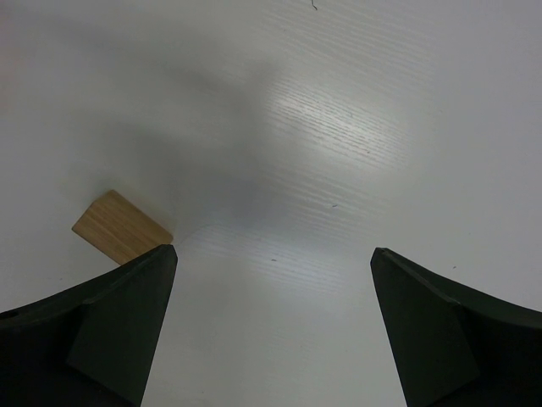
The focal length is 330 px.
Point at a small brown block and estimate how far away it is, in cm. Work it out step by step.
Pixel: (112, 225)
Edge pixels: (106, 254), (140, 211)
Size in pixels = √((140 − 106)² + (254 − 211)²) = 55 px
True size ≈ 3.9 cm
Depth = focal length × true size / size in pixels = 330 × 3.9 / 55 = 23.4 cm
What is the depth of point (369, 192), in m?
0.262
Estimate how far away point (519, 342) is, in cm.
5.9
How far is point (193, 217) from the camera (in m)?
0.260
